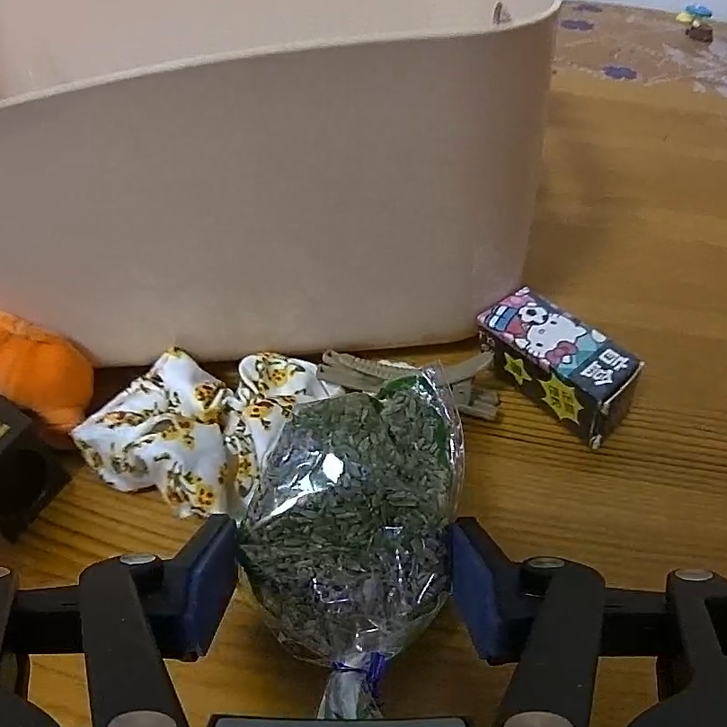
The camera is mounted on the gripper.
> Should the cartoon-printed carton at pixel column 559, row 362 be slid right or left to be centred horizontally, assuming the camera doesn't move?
left
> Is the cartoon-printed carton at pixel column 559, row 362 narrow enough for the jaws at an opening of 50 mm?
yes
